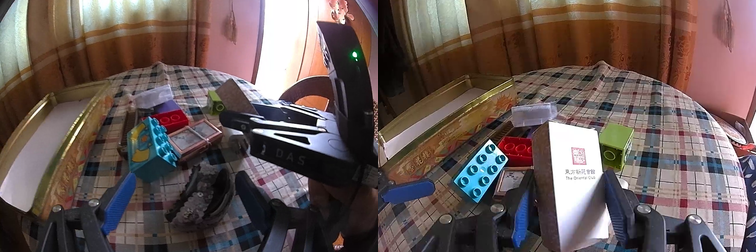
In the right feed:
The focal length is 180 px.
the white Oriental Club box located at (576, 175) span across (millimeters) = 42
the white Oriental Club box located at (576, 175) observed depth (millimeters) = 99
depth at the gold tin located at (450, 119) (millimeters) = 213
